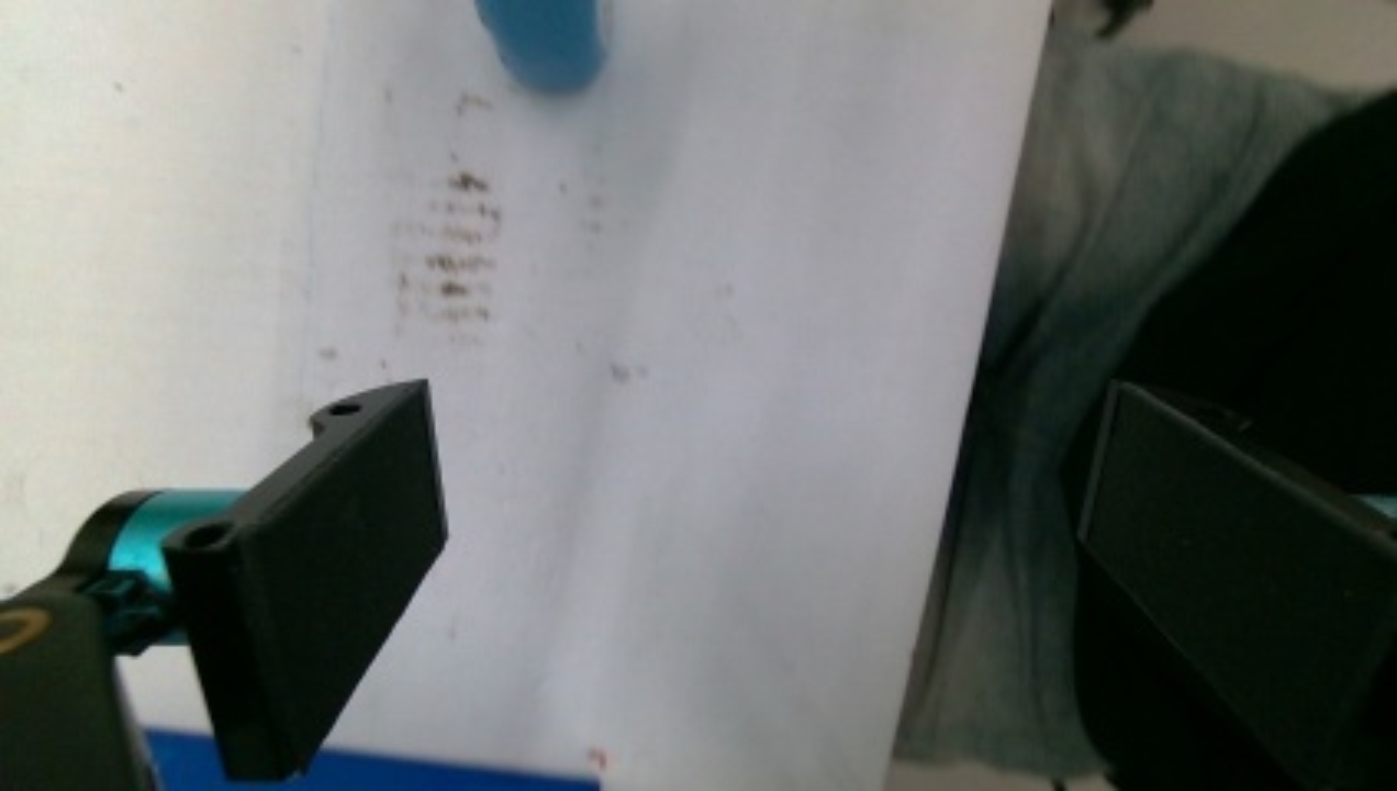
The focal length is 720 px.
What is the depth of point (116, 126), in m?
0.289
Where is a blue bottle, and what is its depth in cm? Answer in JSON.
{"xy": [551, 41], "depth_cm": 25.0}
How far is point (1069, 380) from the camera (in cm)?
42.1
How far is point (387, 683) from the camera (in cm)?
33.1
